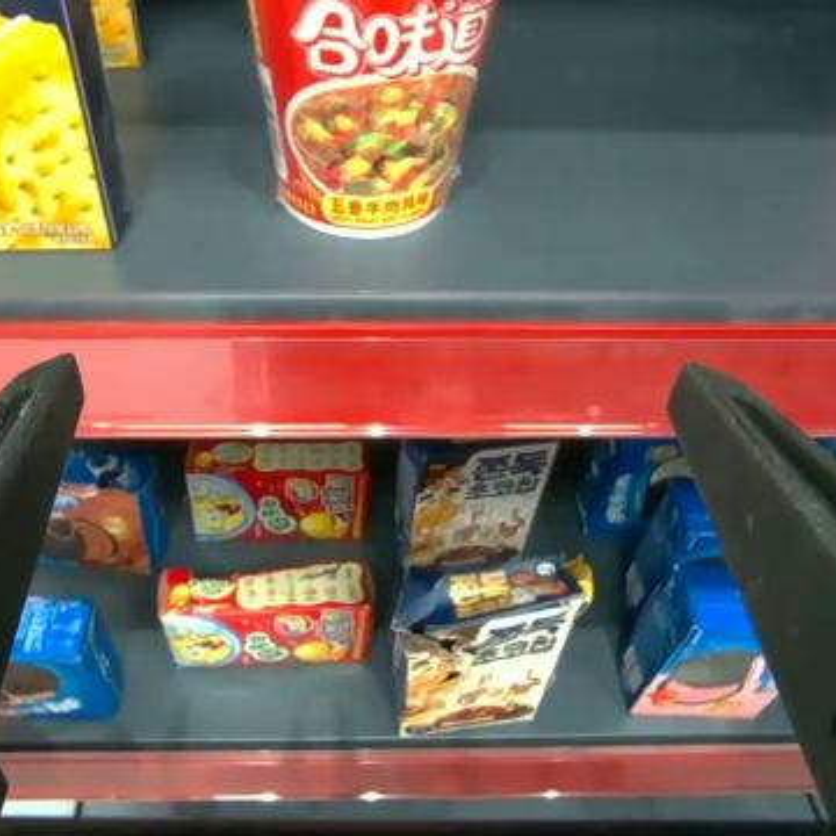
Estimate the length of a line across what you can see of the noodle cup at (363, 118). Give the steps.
Physical size ≈ 6.8 cm
Endpoints: (272, 118), (467, 118)
Size in pixels = 467 − 272 = 195 px
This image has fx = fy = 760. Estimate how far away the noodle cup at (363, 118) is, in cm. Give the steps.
Depth = focal length × physical size / size in pixels = 760 × 6.8 / 195 = 26.5 cm
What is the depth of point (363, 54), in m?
0.233
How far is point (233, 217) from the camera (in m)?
0.291
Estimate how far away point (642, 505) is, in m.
0.634
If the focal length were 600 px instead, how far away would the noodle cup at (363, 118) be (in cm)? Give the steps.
Depth = focal length × physical size / size in pixels = 600 × 6.8 / 195 = 20.9 cm
